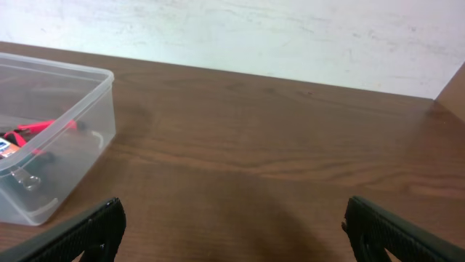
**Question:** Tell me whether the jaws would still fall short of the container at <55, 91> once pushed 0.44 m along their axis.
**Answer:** No.

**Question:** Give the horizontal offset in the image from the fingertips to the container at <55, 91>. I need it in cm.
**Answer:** 25.3 to the left

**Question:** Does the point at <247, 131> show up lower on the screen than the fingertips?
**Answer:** No.

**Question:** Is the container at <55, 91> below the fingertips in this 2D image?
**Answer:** No.

